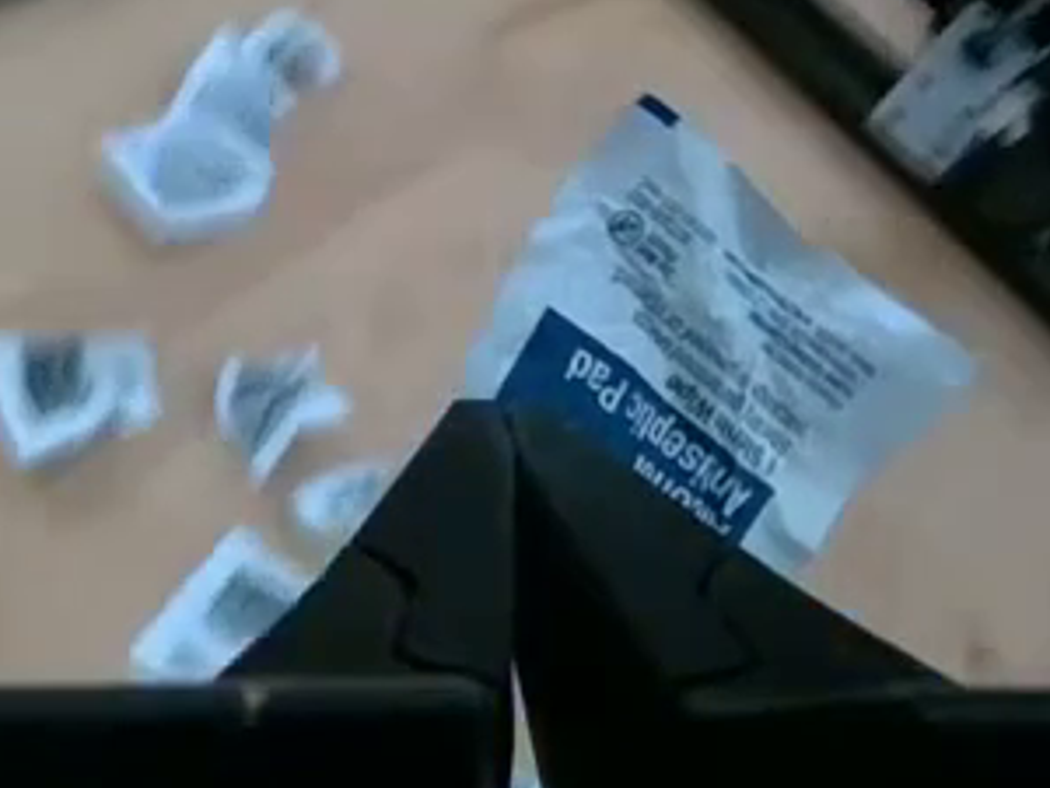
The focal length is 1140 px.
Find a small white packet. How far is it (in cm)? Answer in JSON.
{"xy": [278, 401], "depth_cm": 39.1}
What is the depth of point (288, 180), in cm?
45.9
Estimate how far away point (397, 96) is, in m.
0.51
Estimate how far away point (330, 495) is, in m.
0.38
